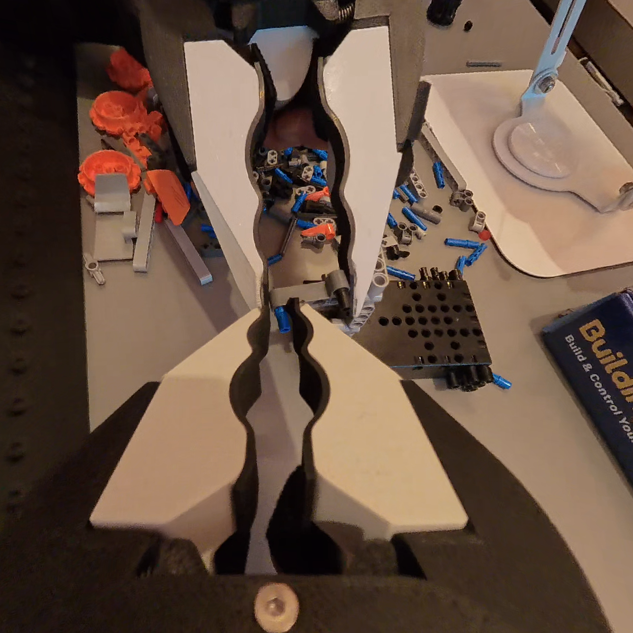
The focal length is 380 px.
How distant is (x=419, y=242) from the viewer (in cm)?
29.2

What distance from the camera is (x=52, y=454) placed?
0.162 m

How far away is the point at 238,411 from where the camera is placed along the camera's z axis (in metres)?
0.088

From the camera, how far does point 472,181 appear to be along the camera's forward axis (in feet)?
1.080

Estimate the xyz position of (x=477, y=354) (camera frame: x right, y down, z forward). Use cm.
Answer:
(9.1, 2.3, 22.6)

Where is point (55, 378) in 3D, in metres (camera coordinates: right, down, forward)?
(-0.133, 0.032, 0.180)

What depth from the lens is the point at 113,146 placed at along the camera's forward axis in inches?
10.55

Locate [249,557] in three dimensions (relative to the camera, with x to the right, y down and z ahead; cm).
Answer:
(-3.3, 11.8, 17.4)

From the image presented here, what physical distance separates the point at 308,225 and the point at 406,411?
208mm

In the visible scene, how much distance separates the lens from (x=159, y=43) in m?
0.132

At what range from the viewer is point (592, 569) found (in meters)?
0.206

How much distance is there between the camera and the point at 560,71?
440 mm

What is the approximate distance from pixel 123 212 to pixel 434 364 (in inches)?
8.70

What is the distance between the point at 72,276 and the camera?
0.703 ft

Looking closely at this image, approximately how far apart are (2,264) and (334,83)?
196 millimetres
